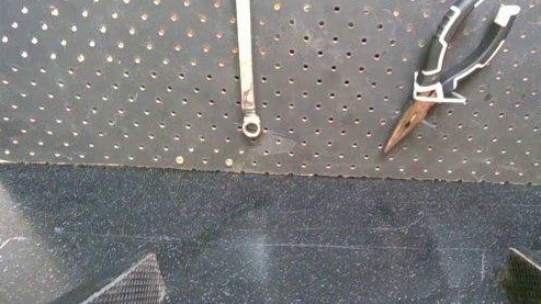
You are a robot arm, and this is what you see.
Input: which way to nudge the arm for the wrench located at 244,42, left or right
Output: left
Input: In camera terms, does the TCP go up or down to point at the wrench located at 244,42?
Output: up
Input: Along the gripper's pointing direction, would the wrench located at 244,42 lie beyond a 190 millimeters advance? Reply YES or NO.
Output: YES
